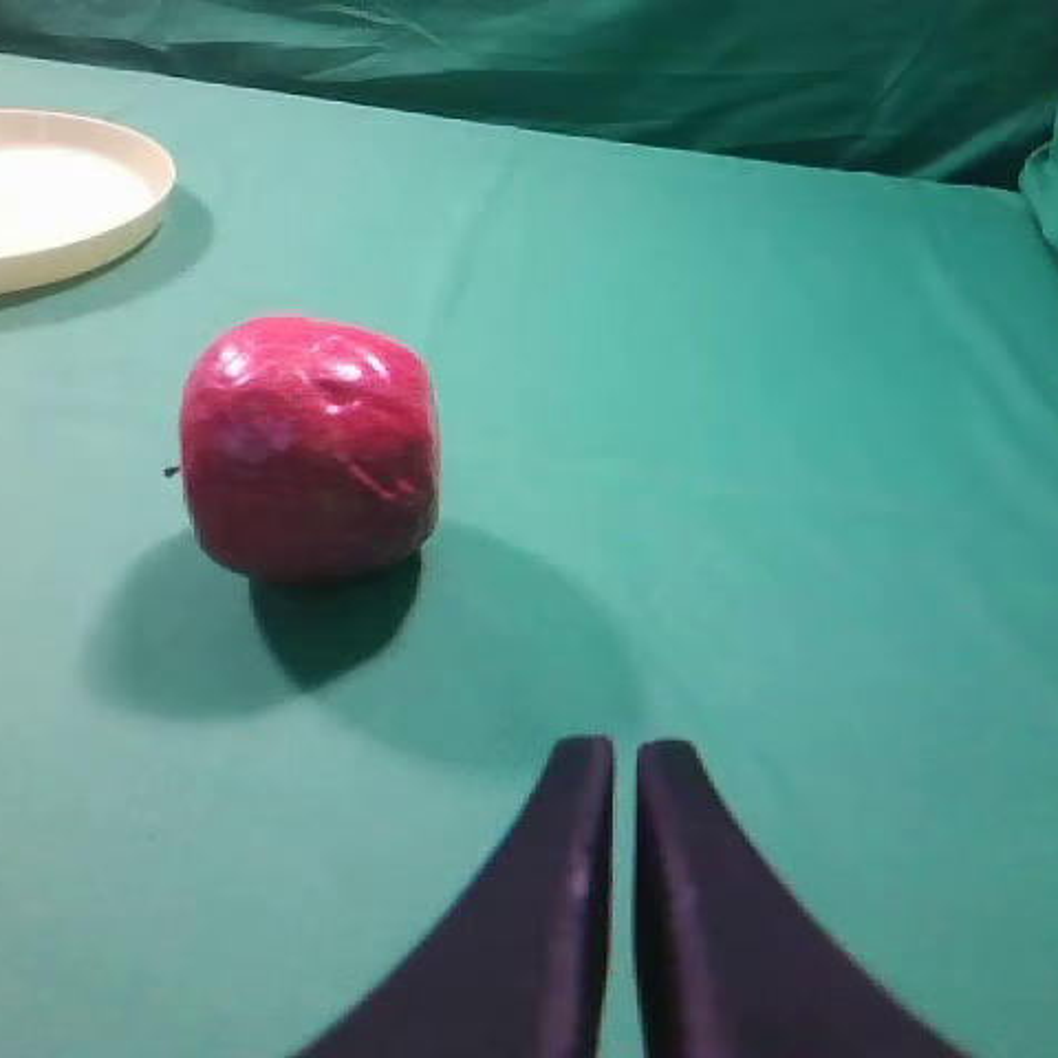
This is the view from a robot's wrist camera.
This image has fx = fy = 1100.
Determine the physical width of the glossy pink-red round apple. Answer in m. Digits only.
0.068

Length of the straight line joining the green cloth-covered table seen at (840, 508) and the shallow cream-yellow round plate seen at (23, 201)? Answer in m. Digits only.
0.409

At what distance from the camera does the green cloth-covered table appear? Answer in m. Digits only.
0.401

